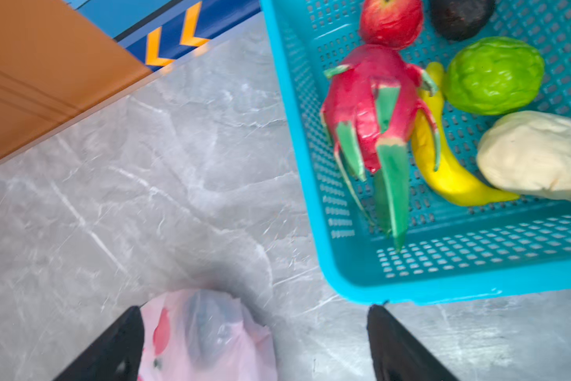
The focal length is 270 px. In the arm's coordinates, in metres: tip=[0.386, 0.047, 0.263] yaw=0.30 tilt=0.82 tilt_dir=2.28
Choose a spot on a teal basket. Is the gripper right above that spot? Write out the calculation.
Teal basket: pixel (309, 152)
Where the gripper would land: (320, 276)
Gap right in the picture ≈ -0.003 m
Gap up in the picture ≈ 0.102 m
Picture right, in the arm's axes = (cos(yaw), sin(yaw)) = (cos(0.30), sin(0.30)) = (0.955, 0.296)
Picture up, in the arm's axes = (-sin(yaw), cos(yaw)) = (-0.296, 0.955)
Move = gap right * picture right + gap up * picture up = -0.003 * (0.955, 0.296) + 0.102 * (-0.296, 0.955) = (-0.033, 0.097) m
New position = tip + move = (0.386, 0.047) + (-0.033, 0.097) = (0.353, 0.144) m
Length of the move = sqrt((-0.033)^2 + 0.097^2) = 0.102 m
Lined up (within 0.02 m)? 0.102 >= 0.02, so no
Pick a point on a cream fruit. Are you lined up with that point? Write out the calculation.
Cream fruit: pixel (535, 156)
Where the gripper would land: (320, 276)
Gap right in the picture ≈ 0.173 m
Gap up in the picture ≈ 0.086 m
Picture right, in the arm's axes = (cos(yaw), sin(yaw)) = (cos(0.30), sin(0.30)) = (0.955, 0.296)
Picture up, in the arm's axes = (-sin(yaw), cos(yaw)) = (-0.296, 0.955)
Move = gap right * picture right + gap up * picture up = 0.173 * (0.955, 0.296) + 0.086 * (-0.296, 0.955) = (0.140, 0.133) m
New position = tip + move = (0.386, 0.047) + (0.140, 0.133) = (0.526, 0.180) m
Length of the move = sqrt(0.140^2 + 0.133^2) = 0.193 m
Lined up (within 0.02 m)? 0.193 >= 0.02, so no
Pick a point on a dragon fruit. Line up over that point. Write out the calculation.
Dragon fruit: pixel (368, 111)
Where the gripper would land: (320, 276)
Gap right in the picture ≈ 0.053 m
Gap up in the picture ≈ 0.135 m
Picture right, in the arm's axes = (cos(yaw), sin(yaw)) = (cos(0.30), sin(0.30)) = (0.955, 0.296)
Picture up, in the arm's axes = (-sin(yaw), cos(yaw)) = (-0.296, 0.955)
Move = gap right * picture right + gap up * picture up = 0.053 * (0.955, 0.296) + 0.135 * (-0.296, 0.955) = (0.011, 0.145) m
New position = tip + move = (0.386, 0.047) + (0.011, 0.145) = (0.397, 0.192) m
Length of the move = sqrt(0.011^2 + 0.145^2) = 0.145 m
Lined up before the move (within 0.02 m)? 0.145 >= 0.02, so no
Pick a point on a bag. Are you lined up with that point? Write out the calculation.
Bag: pixel (205, 348)
Where the gripper would land: (320, 276)
Gap right in the picture ≈ -0.121 m
Gap up in the picture ≈ -0.068 m
Picture right, in the arm's axes = (cos(yaw), sin(yaw)) = (cos(0.30), sin(0.30)) = (0.955, 0.296)
Picture up, in the arm's axes = (-sin(yaw), cos(yaw)) = (-0.296, 0.955)
Move = gap right * picture right + gap up * picture up = -0.121 * (0.955, 0.296) + (-0.068) * (-0.296, 0.955) = (-0.095, -0.101) m
New position = tip + move = (0.386, 0.047) + (-0.095, -0.101) = (0.291, -0.054) m
Length of the move = sqrt((-0.095)^2 + (-0.101)^2) = 0.139 m
Lined up (within 0.02 m)? 0.139 >= 0.02, so no
